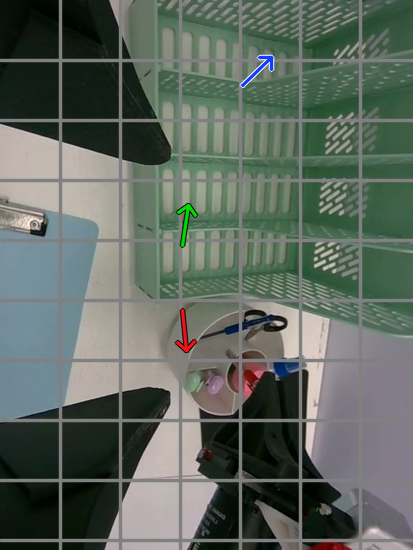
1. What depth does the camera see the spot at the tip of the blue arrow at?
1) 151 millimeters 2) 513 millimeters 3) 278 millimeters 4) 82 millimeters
2)
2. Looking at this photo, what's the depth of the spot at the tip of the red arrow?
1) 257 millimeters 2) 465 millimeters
2)
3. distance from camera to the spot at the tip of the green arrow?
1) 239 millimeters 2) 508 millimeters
2)
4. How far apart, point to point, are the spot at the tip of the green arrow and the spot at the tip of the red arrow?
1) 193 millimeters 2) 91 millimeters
1)
